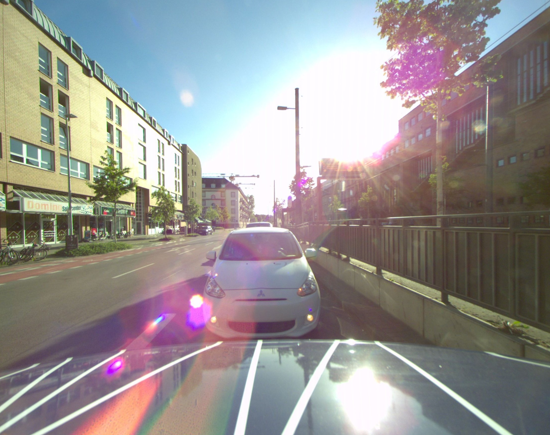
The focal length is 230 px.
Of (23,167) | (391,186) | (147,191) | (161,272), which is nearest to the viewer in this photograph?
(161,272)

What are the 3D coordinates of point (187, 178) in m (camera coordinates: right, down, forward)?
(-19.95, -8.89, 51.02)

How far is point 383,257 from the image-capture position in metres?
3.85

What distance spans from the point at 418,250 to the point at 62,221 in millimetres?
27281

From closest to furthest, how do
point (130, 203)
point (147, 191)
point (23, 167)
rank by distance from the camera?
point (23, 167) → point (130, 203) → point (147, 191)

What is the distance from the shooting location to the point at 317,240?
8195mm

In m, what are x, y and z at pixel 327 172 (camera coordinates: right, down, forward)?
(1.93, -1.65, 8.75)

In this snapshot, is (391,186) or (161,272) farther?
(391,186)

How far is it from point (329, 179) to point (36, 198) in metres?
21.6

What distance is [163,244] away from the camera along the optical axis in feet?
73.3

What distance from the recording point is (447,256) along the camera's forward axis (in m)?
2.52

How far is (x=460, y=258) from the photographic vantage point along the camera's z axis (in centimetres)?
243

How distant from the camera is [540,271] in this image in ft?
5.64

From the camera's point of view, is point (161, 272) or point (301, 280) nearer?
point (301, 280)

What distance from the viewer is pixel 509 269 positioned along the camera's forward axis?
6.37 ft

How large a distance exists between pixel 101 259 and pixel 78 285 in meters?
6.94

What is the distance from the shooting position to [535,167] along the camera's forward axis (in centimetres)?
2442

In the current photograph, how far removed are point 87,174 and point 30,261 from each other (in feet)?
47.5

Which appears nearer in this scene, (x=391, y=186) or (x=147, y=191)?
(x=147, y=191)

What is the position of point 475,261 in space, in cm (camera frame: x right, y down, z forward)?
(186, 41, 224)

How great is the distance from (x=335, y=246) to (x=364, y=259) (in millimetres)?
1686

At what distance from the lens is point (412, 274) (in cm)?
309

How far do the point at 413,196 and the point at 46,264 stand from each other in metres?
53.5
